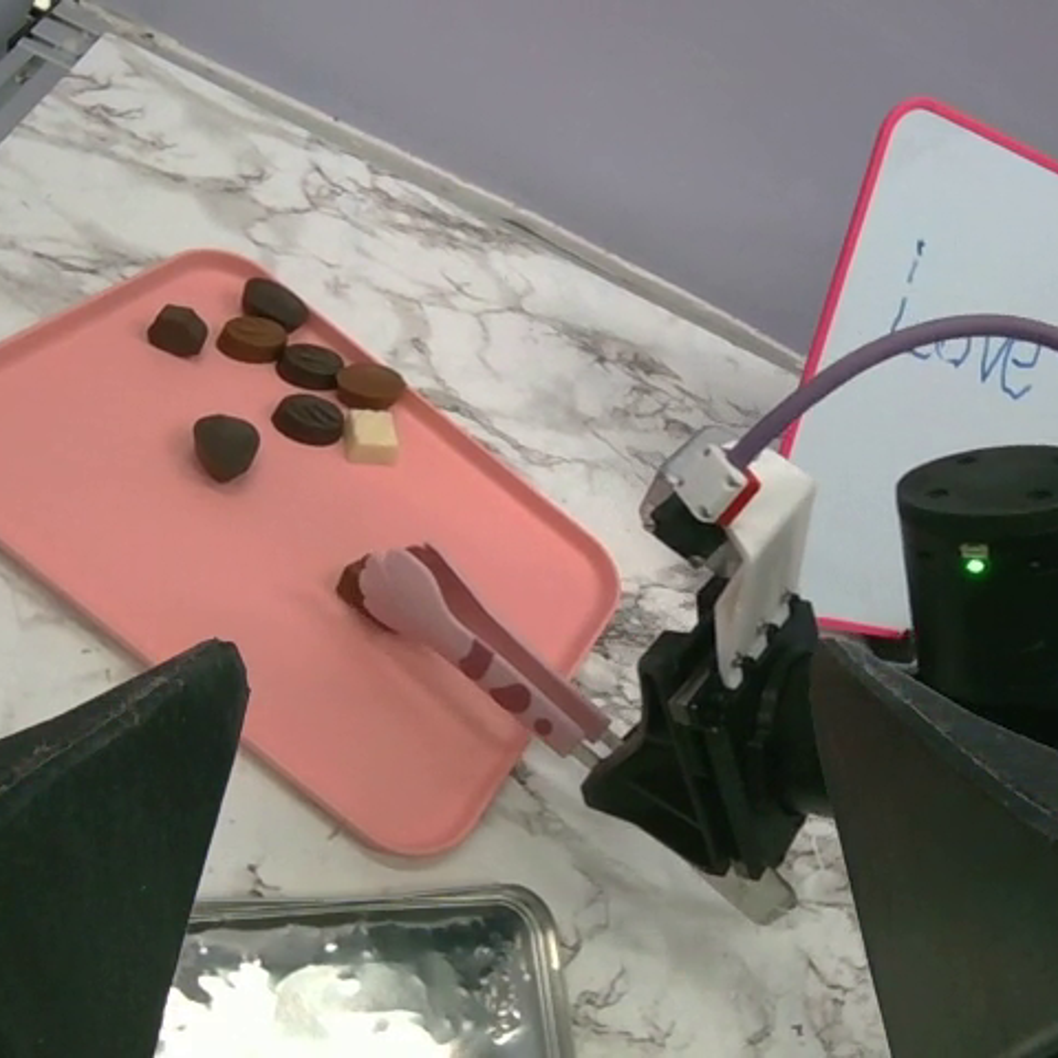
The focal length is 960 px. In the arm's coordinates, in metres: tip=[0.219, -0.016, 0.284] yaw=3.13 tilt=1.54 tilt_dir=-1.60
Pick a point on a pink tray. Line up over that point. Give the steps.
Pink tray: at (45, 430)
Going straight down, the gripper lands at: (204, 1014)
Offset right in the image ≈ -0.124 m
Offset up in the image ≈ 0.233 m
Image right, in the arm's axes = (cos(yaw), sin(yaw)) = (cos(3.13), sin(3.13)) = (-1.000, 0.012)
Image up, in the arm's axes = (-sin(yaw), cos(yaw)) = (-0.012, -1.000)
Move = offset right × image right + offset up × image up = -0.124 × (-1.000, 0.012) + 0.233 × (-0.012, -1.000) = (0.121, -0.234) m
New position = tip + move = (0.219, -0.016) + (0.121, -0.234) = (0.340, -0.250) m
Length of the move = √(0.121² + (-0.234)²) = 0.263 m
Already lined up (within 0.02 m)? 0.263 ≥ 0.02, so no
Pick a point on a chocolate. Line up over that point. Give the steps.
Chocolate: at (305, 417)
Going straight down, the gripper lands at: (204, 1014)
Offset right in the image ≈ -0.014 m, ignoring height (the point only appears right of the landing spot because of the viewpoint)
Offset up in the image ≈ 0.277 m
Image right, in the arm's axes = (cos(yaw), sin(yaw)) = (cos(3.13), sin(3.13)) = (-1.000, 0.012)
Image up, in the arm's axes = (-sin(yaw), cos(yaw)) = (-0.012, -1.000)
Move = offset right × image right + offset up × image up = -0.014 × (-1.000, 0.012) + 0.277 × (-0.012, -1.000) = (0.011, -0.277) m
New position = tip + move = (0.219, -0.016) + (0.011, -0.277) = (0.230, -0.293) m
Length of the move = √(0.011² + (-0.277)²) = 0.277 m
Already lined up (within 0.02 m)? 0.277 ≥ 0.02, so no
